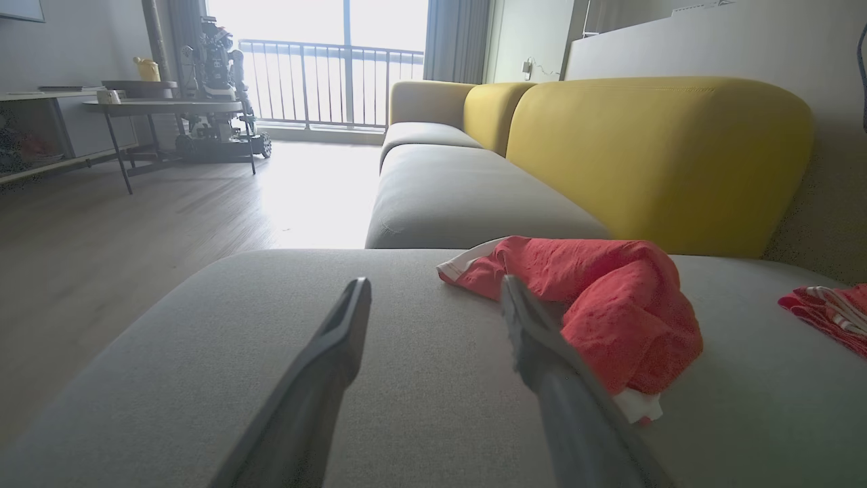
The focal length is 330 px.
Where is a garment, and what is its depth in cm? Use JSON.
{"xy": [630, 324], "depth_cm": 20.4}
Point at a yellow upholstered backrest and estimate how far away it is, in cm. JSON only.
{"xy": [675, 153], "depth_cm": 64.6}
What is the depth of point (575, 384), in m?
0.068
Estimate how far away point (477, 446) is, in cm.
22.5
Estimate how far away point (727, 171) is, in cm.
62.4
